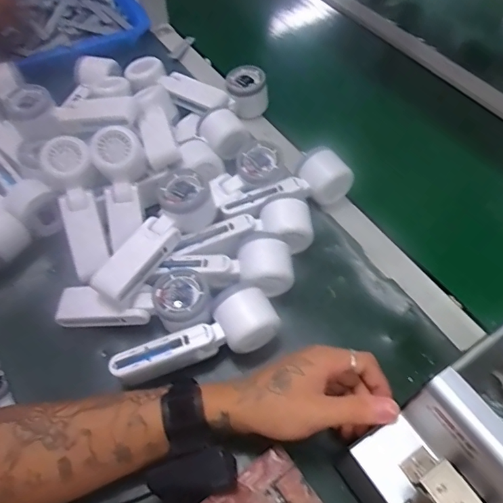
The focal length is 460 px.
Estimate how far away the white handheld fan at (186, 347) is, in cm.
45.4
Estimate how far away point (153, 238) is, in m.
0.464
